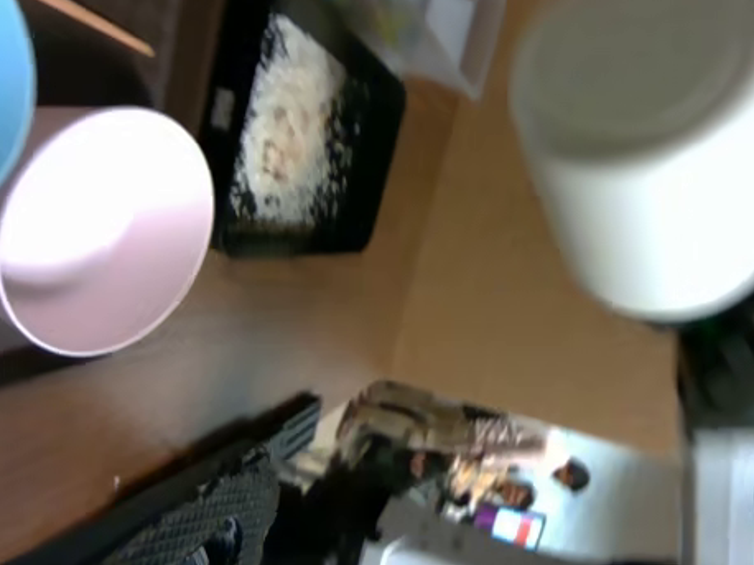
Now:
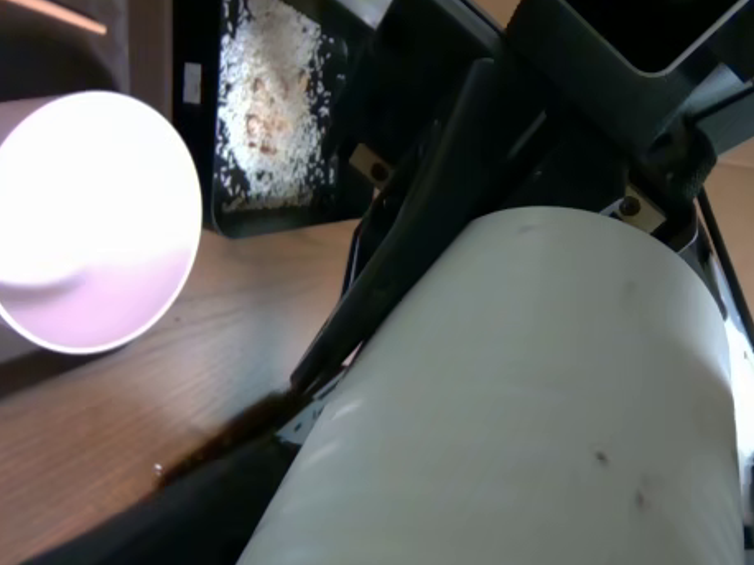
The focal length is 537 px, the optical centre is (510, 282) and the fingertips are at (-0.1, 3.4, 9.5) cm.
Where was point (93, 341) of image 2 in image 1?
[82, 345]
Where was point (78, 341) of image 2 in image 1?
[68, 343]
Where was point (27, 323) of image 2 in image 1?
[23, 318]
